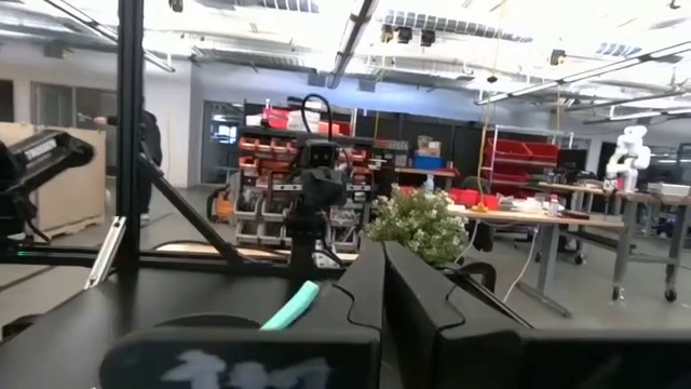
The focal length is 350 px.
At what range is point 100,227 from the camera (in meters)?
3.59

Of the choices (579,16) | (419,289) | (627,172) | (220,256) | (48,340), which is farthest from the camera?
(579,16)

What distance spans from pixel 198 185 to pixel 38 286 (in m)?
2.83

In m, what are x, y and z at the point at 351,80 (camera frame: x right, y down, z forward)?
(0.064, -1.616, 4.900)

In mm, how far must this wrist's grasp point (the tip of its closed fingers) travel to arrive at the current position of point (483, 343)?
65

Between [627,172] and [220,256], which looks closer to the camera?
[220,256]

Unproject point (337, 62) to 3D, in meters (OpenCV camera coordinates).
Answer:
(-0.131, -1.841, 4.808)

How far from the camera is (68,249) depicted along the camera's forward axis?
0.71 meters

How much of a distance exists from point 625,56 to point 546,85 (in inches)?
33.34

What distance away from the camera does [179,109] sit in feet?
16.39

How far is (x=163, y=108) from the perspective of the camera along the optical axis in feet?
16.30

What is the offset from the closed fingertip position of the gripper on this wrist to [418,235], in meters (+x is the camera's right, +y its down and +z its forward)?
(0.105, 0.045, 0.458)

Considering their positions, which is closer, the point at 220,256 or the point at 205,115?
the point at 220,256

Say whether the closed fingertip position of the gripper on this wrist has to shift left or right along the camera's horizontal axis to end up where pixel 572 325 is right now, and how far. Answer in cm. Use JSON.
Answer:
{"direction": "right", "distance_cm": 156.0}

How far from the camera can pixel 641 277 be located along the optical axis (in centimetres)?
354.1

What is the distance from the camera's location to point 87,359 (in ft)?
1.33

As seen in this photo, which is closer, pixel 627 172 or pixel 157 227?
pixel 627 172

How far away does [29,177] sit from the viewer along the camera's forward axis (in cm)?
68.1

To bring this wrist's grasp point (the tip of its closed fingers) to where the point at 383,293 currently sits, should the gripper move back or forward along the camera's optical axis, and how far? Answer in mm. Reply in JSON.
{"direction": "back", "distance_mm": 32}

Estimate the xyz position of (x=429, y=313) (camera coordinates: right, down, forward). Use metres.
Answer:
(0.015, 0.021, 0.063)

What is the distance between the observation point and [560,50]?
3.98 metres

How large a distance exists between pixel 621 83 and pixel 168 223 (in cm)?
574.3

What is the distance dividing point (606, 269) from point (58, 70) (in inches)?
272.38

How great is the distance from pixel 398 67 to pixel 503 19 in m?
1.45

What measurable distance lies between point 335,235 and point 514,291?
1.70 m

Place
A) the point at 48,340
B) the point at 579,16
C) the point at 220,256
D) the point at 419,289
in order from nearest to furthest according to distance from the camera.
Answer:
the point at 419,289
the point at 48,340
the point at 220,256
the point at 579,16

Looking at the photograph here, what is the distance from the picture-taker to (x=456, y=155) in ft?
13.66
